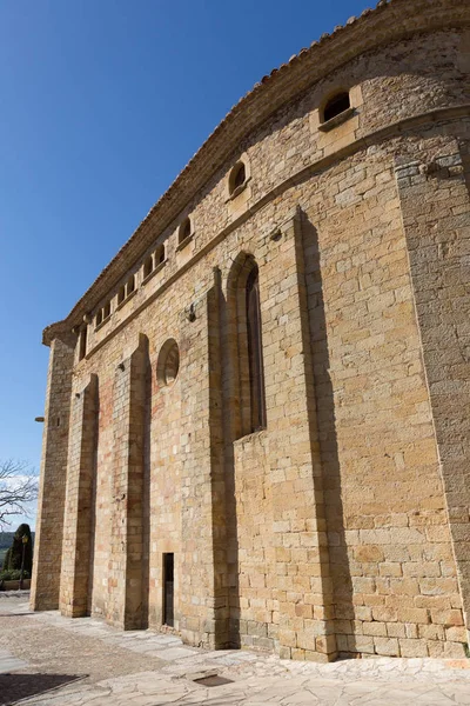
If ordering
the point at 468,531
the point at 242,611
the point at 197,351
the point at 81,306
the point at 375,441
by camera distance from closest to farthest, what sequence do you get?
the point at 468,531 → the point at 375,441 → the point at 242,611 → the point at 197,351 → the point at 81,306

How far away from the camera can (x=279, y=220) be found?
9055mm

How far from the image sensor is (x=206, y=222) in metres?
11.1

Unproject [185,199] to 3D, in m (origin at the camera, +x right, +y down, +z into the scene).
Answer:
(-1.13, -3.48, 12.01)

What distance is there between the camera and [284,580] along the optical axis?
7.32 m

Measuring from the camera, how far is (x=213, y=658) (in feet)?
25.3

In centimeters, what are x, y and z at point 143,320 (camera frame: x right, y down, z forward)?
(-232, -82, 1350)

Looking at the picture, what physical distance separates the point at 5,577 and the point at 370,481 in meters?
24.7

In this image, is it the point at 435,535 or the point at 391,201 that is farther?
the point at 391,201

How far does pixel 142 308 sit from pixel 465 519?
9.62 m

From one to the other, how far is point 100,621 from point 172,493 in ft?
15.0

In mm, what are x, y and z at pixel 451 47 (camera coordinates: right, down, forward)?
(3289, -4626, 8023)

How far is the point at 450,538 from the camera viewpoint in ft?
19.9

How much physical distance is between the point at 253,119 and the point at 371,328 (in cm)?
503

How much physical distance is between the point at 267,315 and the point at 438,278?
281 centimetres

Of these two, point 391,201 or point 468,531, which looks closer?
point 468,531

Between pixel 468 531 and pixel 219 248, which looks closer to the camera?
pixel 468 531

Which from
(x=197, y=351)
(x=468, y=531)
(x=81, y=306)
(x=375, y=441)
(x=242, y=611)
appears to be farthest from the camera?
(x=81, y=306)

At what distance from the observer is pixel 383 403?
7012 millimetres

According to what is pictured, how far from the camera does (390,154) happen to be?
7805 millimetres

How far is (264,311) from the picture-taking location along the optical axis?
28.8ft

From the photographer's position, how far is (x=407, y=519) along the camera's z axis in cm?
647

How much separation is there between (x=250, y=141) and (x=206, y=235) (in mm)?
2042
